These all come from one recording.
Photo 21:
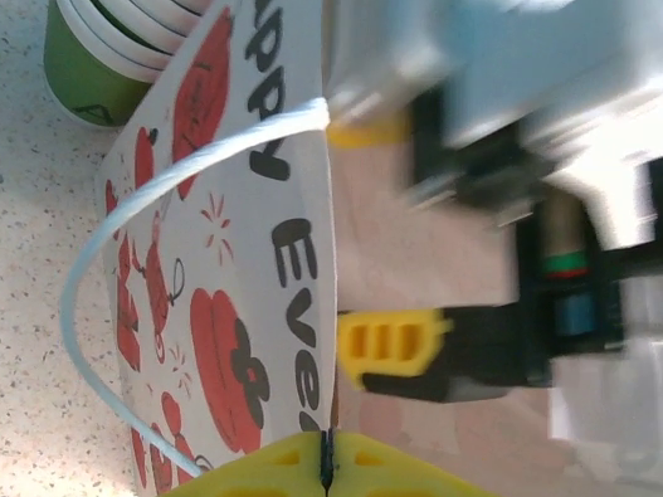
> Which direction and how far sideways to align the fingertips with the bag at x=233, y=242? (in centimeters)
2.9 cm left
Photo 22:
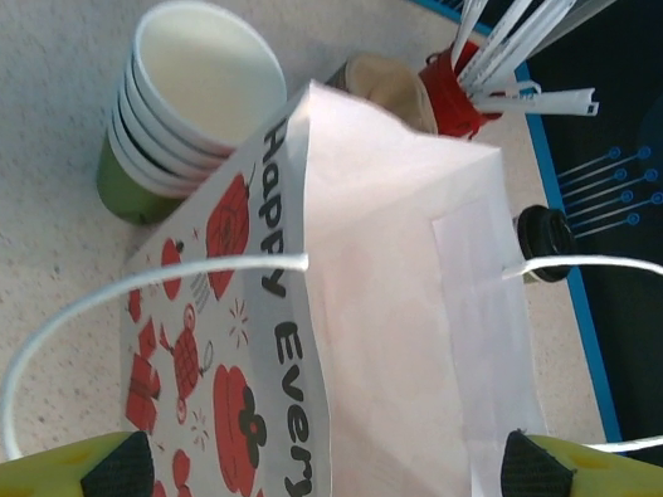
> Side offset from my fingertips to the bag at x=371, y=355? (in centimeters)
2.7 cm right
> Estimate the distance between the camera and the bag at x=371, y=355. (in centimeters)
30.8 cm
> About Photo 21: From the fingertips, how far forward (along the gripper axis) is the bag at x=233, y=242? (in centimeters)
6.7 cm
